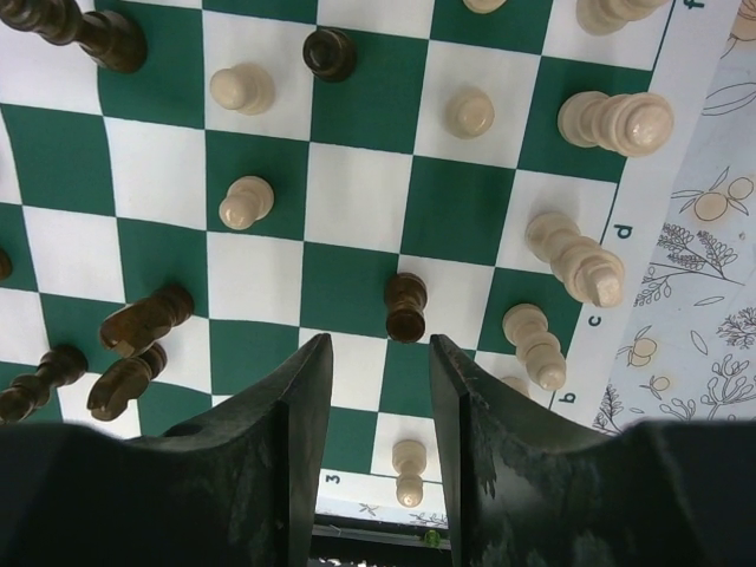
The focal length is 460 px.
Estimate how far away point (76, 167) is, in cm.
17.1
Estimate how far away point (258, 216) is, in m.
0.158
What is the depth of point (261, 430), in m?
0.075
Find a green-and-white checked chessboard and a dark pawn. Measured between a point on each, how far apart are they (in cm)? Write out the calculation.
Green-and-white checked chessboard: pixel (119, 164), depth ~ 16.9 cm
Dark pawn: pixel (328, 52), depth ~ 12.9 cm
Gap across the image ~ 8.5 cm
Depth gap = 16.9 - 12.9 = 4.0 cm
Distance = sqrt(gap across the image**2 + depth gap**2) = sqrt(8.5**2 + 4.0**2) = 9.4 cm
